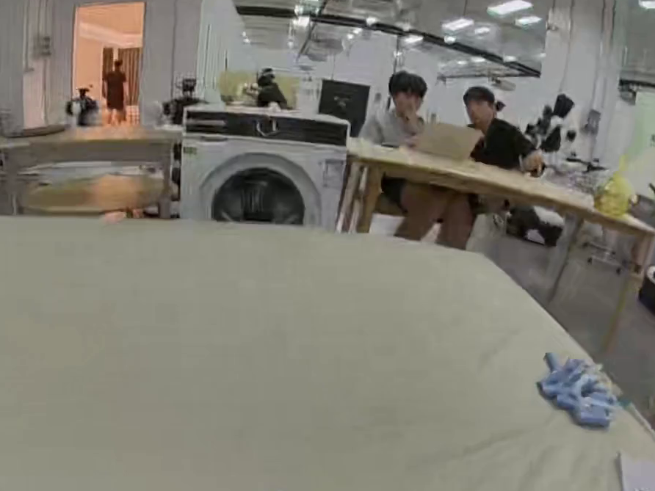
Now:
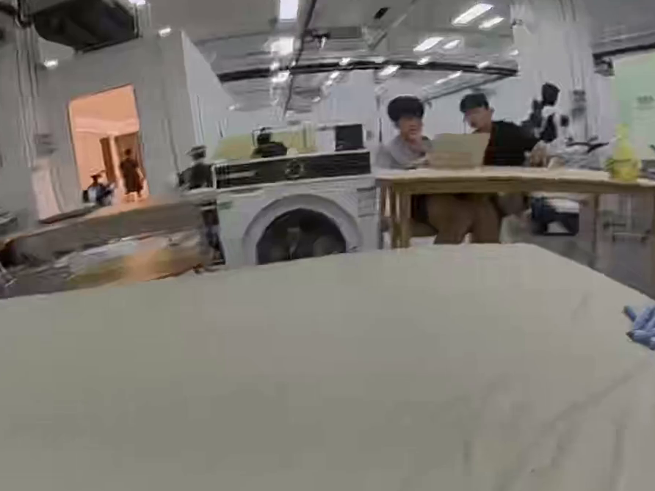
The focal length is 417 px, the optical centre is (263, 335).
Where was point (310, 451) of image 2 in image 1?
[158, 440]
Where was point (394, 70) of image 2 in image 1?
[418, 40]
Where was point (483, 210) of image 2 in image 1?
[458, 204]
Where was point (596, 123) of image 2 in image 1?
[603, 146]
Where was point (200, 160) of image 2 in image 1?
[189, 93]
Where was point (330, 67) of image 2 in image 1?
[354, 23]
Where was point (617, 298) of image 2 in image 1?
[544, 341]
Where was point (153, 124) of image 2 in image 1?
[158, 43]
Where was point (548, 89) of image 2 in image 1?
[563, 101]
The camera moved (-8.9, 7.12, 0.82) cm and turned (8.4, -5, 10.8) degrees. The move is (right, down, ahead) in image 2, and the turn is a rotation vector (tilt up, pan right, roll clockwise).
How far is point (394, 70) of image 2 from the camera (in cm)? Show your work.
Same point in image 1: (418, 40)
Lens distortion: too large to triangulate
Depth: about 653.2 cm
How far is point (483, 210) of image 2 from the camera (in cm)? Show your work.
Same point in image 1: (458, 204)
Lens distortion: too large to triangulate
Depth: about 176.6 cm
